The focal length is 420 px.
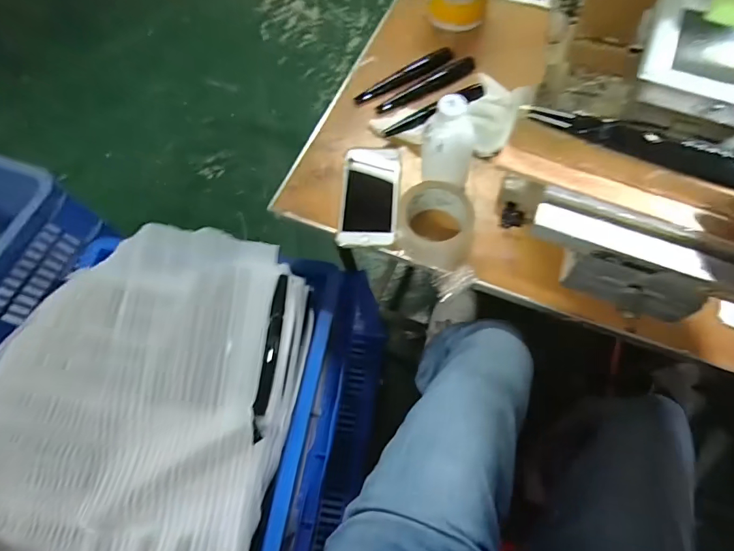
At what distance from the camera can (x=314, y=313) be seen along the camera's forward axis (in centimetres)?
63.6

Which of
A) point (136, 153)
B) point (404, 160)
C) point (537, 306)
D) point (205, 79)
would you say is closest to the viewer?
point (537, 306)

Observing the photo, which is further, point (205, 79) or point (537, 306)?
point (205, 79)

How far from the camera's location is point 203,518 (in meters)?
0.47

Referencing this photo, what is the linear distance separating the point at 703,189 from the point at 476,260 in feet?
0.92

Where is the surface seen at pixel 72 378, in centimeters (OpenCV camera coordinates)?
(-30.1, 10.6, 46.5)

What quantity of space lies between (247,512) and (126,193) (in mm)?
1365

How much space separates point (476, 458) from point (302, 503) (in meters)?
0.31

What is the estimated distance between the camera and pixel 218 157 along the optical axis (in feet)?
4.87

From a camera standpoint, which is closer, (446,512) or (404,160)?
(446,512)

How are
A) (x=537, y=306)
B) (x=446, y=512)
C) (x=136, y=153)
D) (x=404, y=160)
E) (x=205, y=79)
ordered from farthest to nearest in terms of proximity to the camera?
(x=205, y=79)
(x=136, y=153)
(x=404, y=160)
(x=537, y=306)
(x=446, y=512)

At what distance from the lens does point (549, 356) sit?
962 millimetres

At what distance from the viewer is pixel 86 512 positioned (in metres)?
0.46

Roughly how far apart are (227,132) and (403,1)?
931 millimetres

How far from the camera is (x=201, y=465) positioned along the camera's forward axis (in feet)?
1.53

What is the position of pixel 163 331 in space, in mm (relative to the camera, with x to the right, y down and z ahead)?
(-209, 58, 458)

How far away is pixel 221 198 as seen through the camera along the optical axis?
144.7 cm

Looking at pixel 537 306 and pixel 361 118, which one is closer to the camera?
pixel 537 306

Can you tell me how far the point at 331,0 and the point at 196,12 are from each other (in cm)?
60.2

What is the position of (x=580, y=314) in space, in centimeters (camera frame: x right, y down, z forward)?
(26.2, 4.8, 49.4)

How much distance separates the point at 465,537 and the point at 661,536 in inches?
8.72

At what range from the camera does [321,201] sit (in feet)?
2.03

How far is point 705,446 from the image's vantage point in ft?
3.34
